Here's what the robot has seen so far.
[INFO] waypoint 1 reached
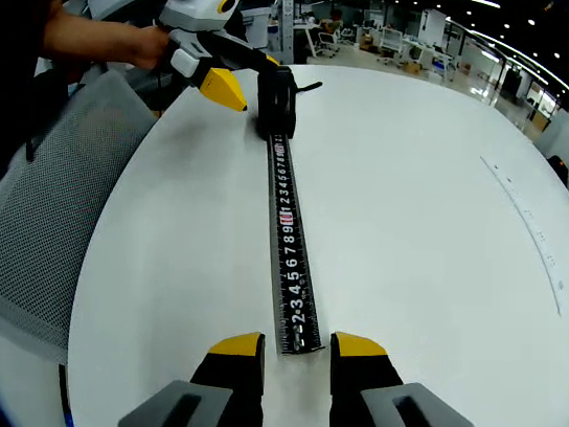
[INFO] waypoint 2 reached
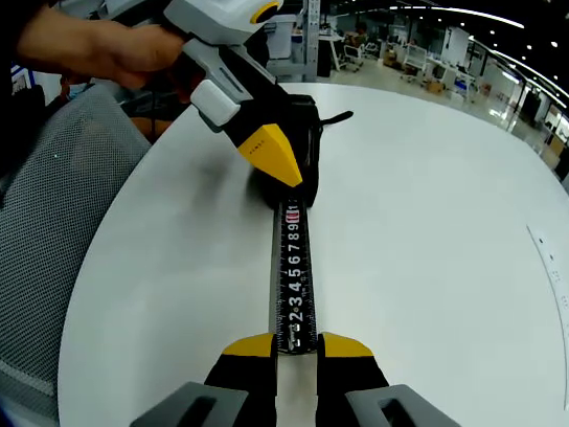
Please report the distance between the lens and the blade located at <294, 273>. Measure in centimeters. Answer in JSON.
{"result_cm": 13}
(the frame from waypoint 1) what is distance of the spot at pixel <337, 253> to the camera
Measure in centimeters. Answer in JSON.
{"result_cm": 17}
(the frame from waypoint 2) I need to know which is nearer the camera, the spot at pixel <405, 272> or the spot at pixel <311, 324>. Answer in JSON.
{"result": "spot at pixel <311, 324>"}
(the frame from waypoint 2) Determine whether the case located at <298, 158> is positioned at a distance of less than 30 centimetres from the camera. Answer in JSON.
{"result": true}
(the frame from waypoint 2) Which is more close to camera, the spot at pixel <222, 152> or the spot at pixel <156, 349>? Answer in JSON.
{"result": "spot at pixel <156, 349>"}
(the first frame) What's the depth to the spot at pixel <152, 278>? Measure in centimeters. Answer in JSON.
{"result_cm": 16}
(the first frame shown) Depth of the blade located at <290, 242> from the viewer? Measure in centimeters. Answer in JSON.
{"result_cm": 16}
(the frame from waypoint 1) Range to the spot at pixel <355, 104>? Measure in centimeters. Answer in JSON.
{"result_cm": 34}
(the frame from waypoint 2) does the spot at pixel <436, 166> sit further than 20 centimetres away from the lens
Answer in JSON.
{"result": true}
